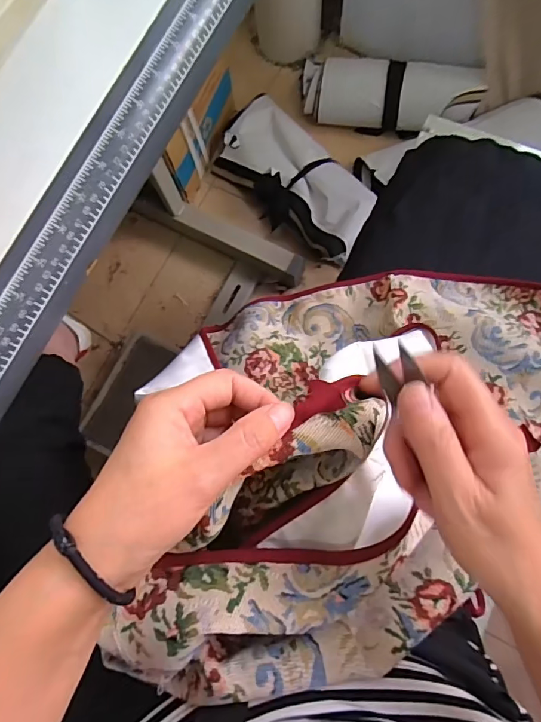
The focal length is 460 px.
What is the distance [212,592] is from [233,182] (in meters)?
0.964

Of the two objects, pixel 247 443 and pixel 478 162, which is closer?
pixel 247 443

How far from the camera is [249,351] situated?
48.5cm

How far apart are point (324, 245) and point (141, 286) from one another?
438 millimetres

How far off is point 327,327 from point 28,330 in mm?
331

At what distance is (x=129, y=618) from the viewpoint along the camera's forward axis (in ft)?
0.900

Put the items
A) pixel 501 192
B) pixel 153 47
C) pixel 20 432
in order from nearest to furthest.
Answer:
1. pixel 153 47
2. pixel 501 192
3. pixel 20 432

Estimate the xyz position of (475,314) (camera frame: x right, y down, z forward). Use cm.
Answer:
(22.8, -5.2, 50.7)

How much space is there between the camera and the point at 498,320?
0.514 meters

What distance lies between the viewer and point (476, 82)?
934 millimetres

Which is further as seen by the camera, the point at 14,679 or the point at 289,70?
the point at 289,70

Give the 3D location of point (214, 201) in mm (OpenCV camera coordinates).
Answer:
(-137, -387, 1104)

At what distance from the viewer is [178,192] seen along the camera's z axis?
982 mm

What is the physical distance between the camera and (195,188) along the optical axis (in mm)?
1072

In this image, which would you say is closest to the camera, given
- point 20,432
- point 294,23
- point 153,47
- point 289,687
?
point 289,687

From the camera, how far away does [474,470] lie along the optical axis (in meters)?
0.210

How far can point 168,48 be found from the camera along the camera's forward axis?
31.6 cm

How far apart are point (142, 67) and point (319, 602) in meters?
0.366

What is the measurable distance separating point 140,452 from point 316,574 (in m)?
0.150

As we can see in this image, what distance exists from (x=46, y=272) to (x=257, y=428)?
0.610 feet

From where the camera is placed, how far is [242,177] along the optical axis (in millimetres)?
1022

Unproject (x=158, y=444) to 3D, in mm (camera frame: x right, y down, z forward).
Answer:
(-51, 38, 208)

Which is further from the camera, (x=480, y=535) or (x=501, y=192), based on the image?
(x=501, y=192)
